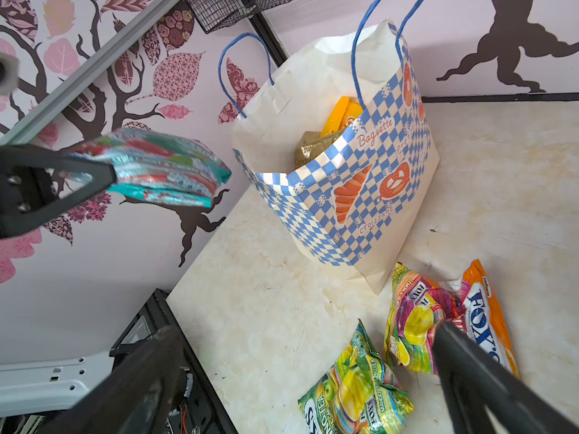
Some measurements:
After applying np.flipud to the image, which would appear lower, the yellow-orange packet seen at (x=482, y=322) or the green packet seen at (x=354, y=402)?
the yellow-orange packet

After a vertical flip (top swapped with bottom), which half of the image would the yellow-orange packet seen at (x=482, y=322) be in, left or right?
right

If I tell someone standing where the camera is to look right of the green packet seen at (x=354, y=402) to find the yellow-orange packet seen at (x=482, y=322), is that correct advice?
yes

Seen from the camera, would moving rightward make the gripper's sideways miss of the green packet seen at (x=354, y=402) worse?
no

